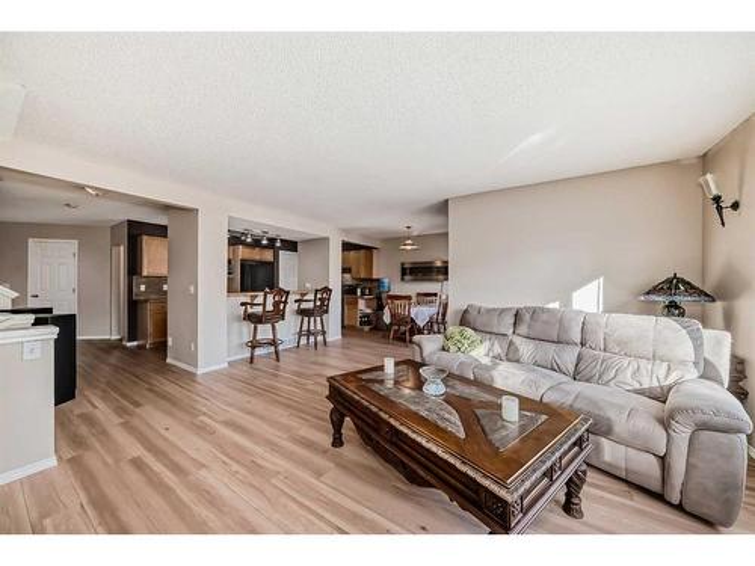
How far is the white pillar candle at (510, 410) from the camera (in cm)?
144.9
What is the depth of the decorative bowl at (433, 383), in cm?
188.9
